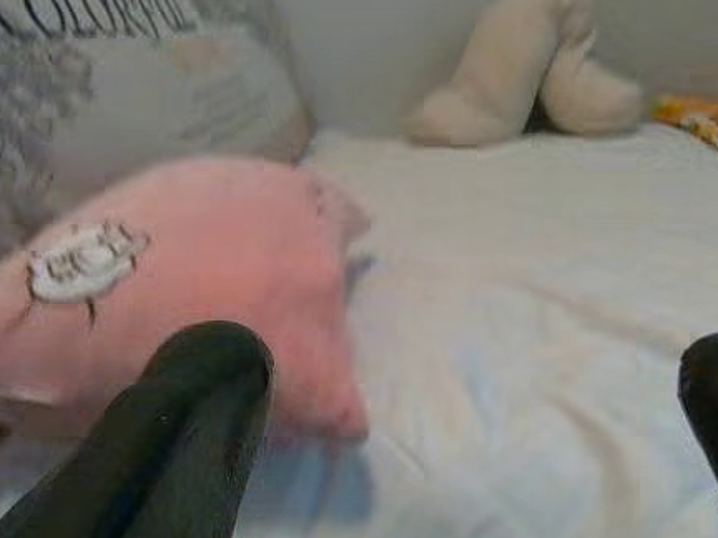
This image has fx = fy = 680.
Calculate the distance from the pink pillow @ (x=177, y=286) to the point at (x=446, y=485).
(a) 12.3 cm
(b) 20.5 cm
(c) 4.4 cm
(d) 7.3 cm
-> b
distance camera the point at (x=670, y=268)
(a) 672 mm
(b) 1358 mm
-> a
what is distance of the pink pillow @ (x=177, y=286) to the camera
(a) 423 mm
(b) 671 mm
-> a
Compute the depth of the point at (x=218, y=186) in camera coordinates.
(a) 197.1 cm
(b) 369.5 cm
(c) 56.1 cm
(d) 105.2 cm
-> c
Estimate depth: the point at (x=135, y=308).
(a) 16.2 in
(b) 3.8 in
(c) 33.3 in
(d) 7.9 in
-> a
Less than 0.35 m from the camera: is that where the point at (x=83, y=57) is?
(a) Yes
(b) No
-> b
